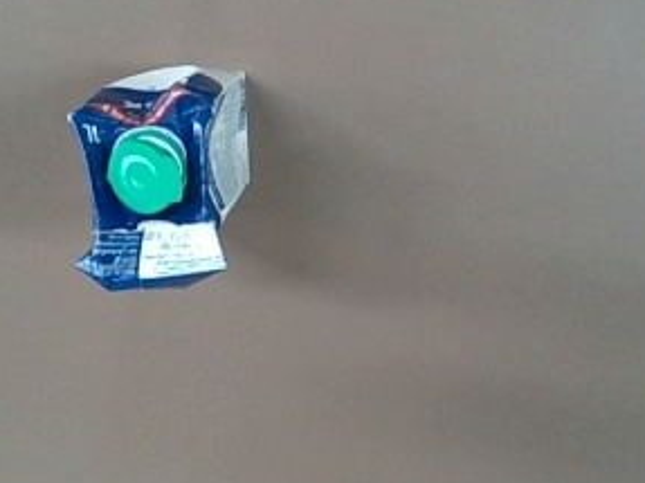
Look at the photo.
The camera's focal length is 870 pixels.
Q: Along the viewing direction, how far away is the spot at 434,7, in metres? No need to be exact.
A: 0.52 m
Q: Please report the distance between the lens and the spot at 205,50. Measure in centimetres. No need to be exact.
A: 52 cm
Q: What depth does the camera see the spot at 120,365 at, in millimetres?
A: 574 mm
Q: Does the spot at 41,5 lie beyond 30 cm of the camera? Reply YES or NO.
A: YES
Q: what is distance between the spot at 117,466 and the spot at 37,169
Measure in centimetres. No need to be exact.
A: 21 cm
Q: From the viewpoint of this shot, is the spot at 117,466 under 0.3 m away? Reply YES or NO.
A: NO
